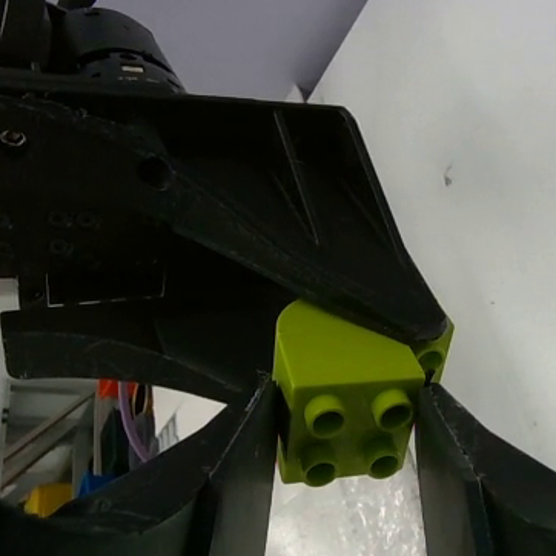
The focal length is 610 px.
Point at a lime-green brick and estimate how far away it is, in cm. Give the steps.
Location: (349, 380)
Edges: (342, 476), (352, 324)
Apparent span = sqrt((352 - 342)^2 + (476 - 324)^2) = 152 px
Actual span: about 3.6 cm
Depth = focal length * actual span / apparent span = 610 * 3.6 / 152 = 14.4 cm
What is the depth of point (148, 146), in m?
0.148
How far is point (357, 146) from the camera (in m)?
0.181
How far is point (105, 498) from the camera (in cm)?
7.8
